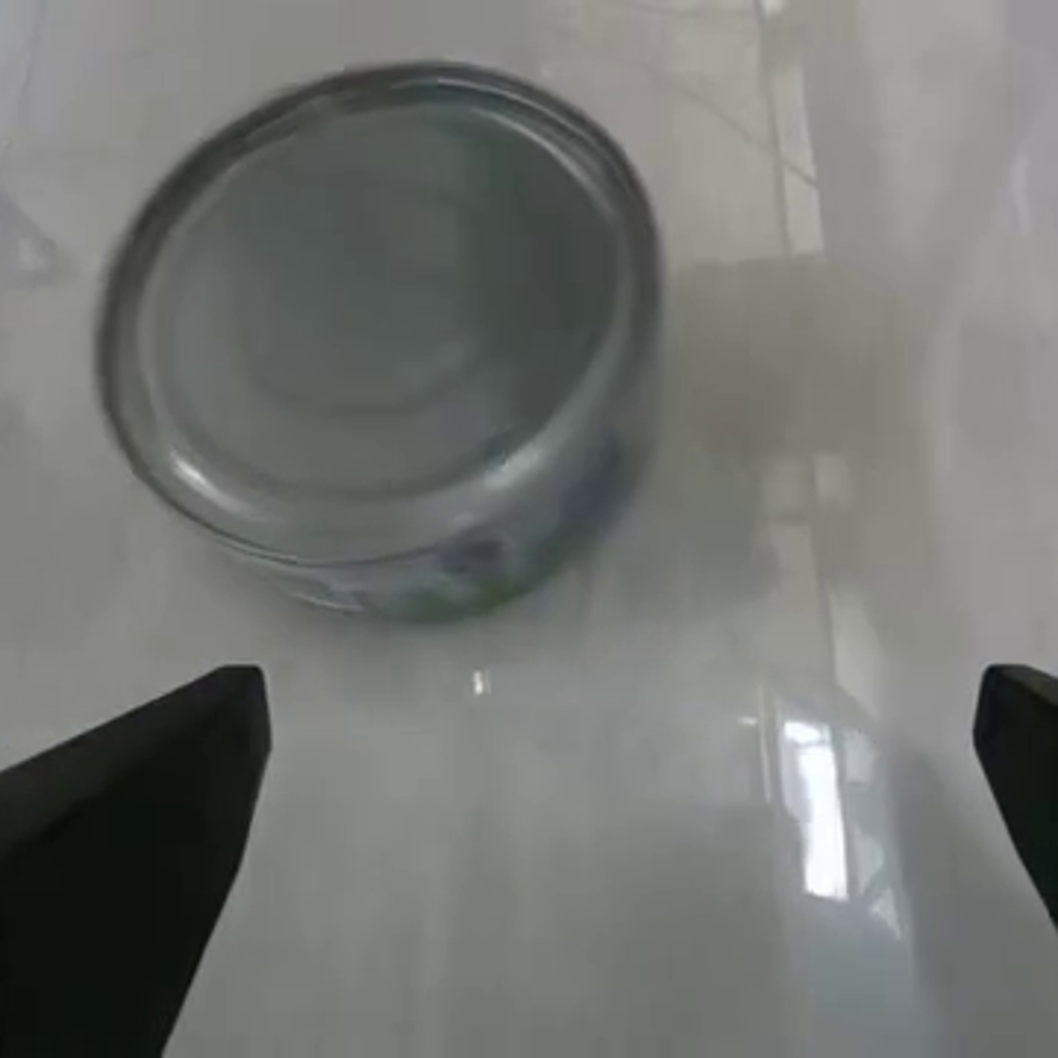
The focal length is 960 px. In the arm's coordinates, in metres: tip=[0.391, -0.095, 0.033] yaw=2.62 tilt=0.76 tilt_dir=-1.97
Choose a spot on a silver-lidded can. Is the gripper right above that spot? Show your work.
Silver-lidded can: at (377, 354)
Where the gripper would land: (636, 762)
Error right in the image ≈ -0.032 m
Error up in the image ≈ 0.051 m
Image right, in the arm's axes = (cos(yaw), sin(yaw)) = (cos(2.62), sin(2.62)) = (-0.867, 0.498)
Image up, in the arm's axes = (-sin(yaw), cos(yaw)) = (-0.498, -0.867)
Move = error right * image right + error up * image up = -0.032 * (-0.867, 0.498) + 0.051 * (-0.498, -0.867) = (0.002, -0.060) m
Goal = tip + move = (0.391, -0.095) + (0.002, -0.060) = (0.393, -0.155) m
Length of the move = sqrt(0.002^2 + (-0.060)^2) = 0.060 m
Lined up (within 0.02 m)? 0.060 >= 0.02, so no
